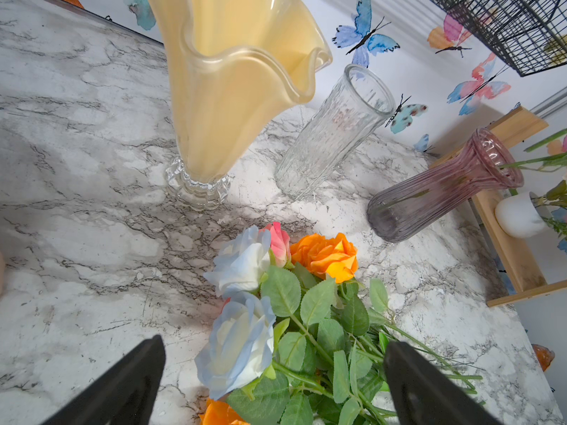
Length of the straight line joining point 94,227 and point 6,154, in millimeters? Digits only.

120

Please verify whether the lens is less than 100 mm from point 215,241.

Nope

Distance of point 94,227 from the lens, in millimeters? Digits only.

260

